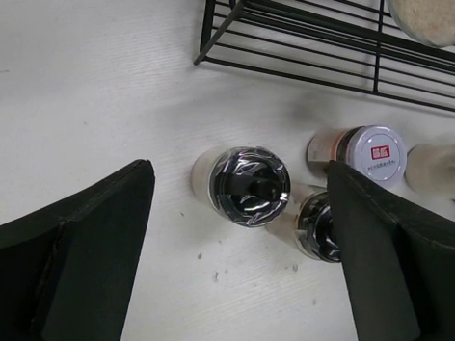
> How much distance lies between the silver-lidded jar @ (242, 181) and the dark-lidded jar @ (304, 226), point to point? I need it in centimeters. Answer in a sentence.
Going straight from the silver-lidded jar @ (242, 181) to the dark-lidded jar @ (304, 226) covers 7.5 cm.
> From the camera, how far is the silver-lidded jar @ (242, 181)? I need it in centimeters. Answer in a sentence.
The silver-lidded jar @ (242, 181) is at a depth of 28.5 cm.
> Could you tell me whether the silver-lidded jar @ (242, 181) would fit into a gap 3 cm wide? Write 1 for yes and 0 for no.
0
